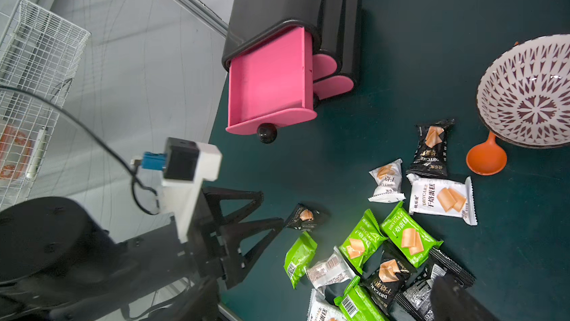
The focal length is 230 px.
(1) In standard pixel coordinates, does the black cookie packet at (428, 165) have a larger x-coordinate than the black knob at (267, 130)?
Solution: Yes.
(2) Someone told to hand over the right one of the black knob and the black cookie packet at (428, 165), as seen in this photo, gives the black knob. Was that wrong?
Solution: Yes.
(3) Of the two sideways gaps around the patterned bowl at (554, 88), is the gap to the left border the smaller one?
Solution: No.
